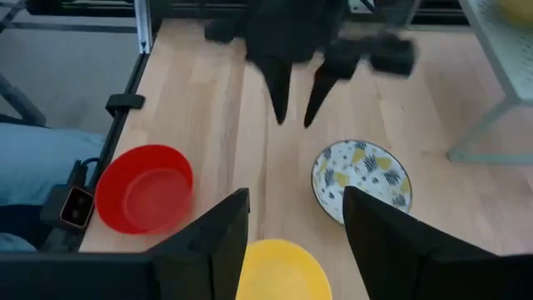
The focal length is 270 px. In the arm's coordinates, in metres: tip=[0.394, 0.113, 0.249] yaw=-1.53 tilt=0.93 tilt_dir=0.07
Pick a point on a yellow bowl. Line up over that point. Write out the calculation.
Yellow bowl: pixel (281, 273)
Spot straight below the gripper: (284, 280)
Gap right in the image ≈ -0.003 m
Gap up in the image ≈ 0.007 m
Image right, in the arm's axes = (cos(yaw), sin(yaw)) = (cos(-1.53), sin(-1.53)) = (0.041, -0.999)
Image up, in the arm's axes = (-sin(yaw), cos(yaw)) = (0.999, 0.041)
Move = gap right × image right + gap up × image up = -0.003 × (0.041, -0.999) + 0.007 × (0.999, 0.041) = (0.007, 0.003) m
Target = tip + move = (0.394, 0.113) + (0.007, 0.003) = (0.401, 0.116) m
Length of the move = √(0.007² + 0.003²) = 0.008 m
Lined up before the move (within 0.02 m)? 0.008 < 0.02, so yes
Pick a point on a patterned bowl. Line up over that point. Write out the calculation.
Patterned bowl: pixel (354, 163)
Spot straight below the gripper: (284, 280)
Gap right in the image ≈ 0.102 m
Gap up in the image ≈ 0.147 m
Image right, in the arm's axes = (cos(yaw), sin(yaw)) = (cos(-1.53), sin(-1.53)) = (0.041, -0.999)
Image up, in the arm's axes = (-sin(yaw), cos(yaw)) = (0.999, 0.041)
Move = gap right × image right + gap up × image up = 0.102 × (0.041, -0.999) + 0.147 × (0.999, 0.041) = (0.151, -0.096) m
Target = tip + move = (0.394, 0.113) + (0.151, -0.096) = (0.545, 0.017) m
Length of the move = √(0.151² + (-0.096)²) = 0.179 m
Lined up before the move (within 0.02 m)? 0.179 ≥ 0.02, so no
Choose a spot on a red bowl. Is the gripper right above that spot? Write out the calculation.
Red bowl: pixel (143, 196)
Spot straight below the gripper: (284, 280)
Gap right in the image ≈ -0.192 m
Gap up in the image ≈ 0.106 m
Image right, in the arm's axes = (cos(yaw), sin(yaw)) = (cos(-1.53), sin(-1.53)) = (0.041, -0.999)
Image up, in the arm's axes = (-sin(yaw), cos(yaw)) = (0.999, 0.041)
Move = gap right × image right + gap up × image up = -0.192 × (0.041, -0.999) + 0.106 × (0.999, 0.041) = (0.098, 0.196) m
Target = tip + move = (0.394, 0.113) + (0.098, 0.196) = (0.492, 0.309) m
Length of the move = √(0.098² + 0.196²) = 0.219 m
Lined up (within 0.02 m)? 0.219 ≥ 0.02, so no
